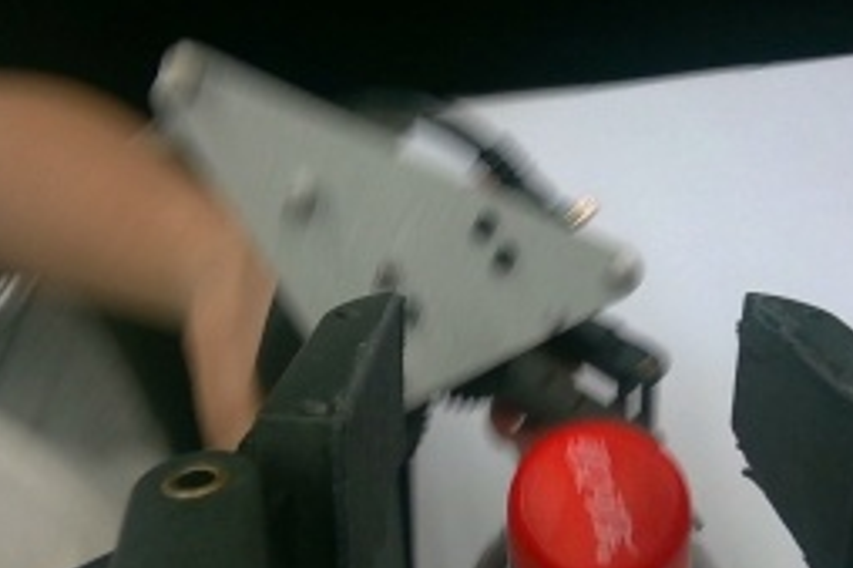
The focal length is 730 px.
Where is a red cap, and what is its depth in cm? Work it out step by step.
Location: (599, 499)
Edges: (508, 525), (690, 525)
Size in pixels = 690 - 508 = 182 px
Real size ≈ 2.9 cm
Distance from the camera = focal length · real size / size in pixels = 730 · 2.9 / 182 = 11.6 cm
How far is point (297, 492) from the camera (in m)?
0.07
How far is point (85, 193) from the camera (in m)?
0.29
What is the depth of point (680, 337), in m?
0.38
